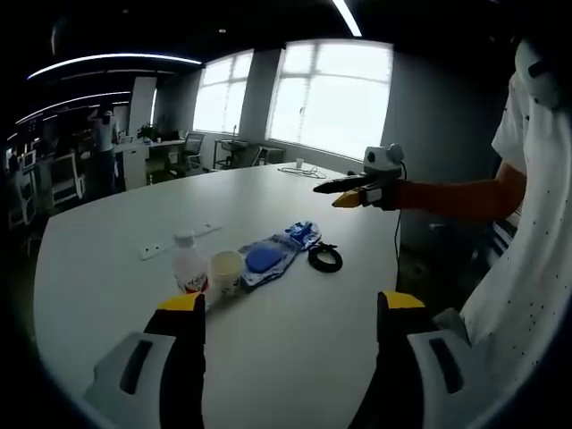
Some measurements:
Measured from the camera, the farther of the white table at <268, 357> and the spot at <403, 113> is the spot at <403, 113>.
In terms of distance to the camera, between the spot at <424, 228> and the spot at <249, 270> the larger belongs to the spot at <424, 228>.
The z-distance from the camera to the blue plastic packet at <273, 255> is 50.5 centimeters.
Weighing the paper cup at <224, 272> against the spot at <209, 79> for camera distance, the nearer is the paper cup at <224, 272>.
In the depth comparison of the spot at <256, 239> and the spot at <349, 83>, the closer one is the spot at <256, 239>.
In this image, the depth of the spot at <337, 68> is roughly 201.3 centimeters.
